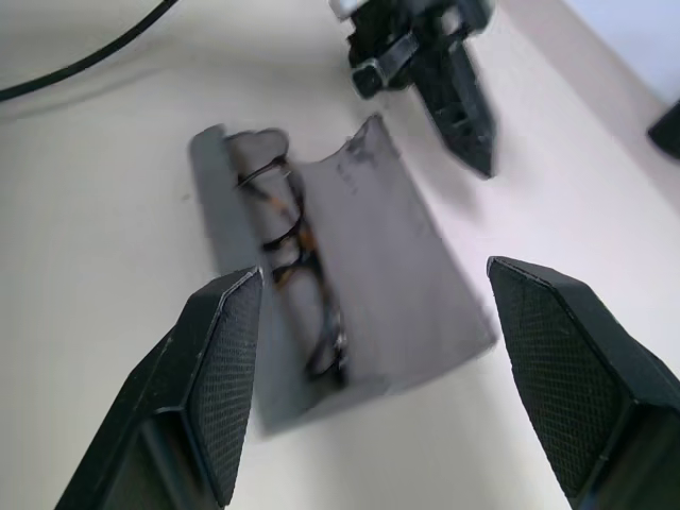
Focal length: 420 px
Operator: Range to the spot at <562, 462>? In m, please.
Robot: 0.07
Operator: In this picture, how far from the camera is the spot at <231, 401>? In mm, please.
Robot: 74
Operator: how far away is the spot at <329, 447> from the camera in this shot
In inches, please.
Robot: 7
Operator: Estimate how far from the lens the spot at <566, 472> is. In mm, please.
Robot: 69
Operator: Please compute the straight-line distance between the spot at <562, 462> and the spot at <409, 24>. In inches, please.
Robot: 9
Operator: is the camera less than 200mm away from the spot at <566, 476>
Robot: Yes.
